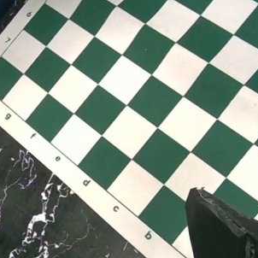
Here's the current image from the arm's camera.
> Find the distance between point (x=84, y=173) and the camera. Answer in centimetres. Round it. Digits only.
34
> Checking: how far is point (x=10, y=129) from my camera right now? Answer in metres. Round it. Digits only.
0.37
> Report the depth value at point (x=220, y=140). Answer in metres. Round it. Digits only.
0.33
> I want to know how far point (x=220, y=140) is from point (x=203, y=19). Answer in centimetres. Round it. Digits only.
12
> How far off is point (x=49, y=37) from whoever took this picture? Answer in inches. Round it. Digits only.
15
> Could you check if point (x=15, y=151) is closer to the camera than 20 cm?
no
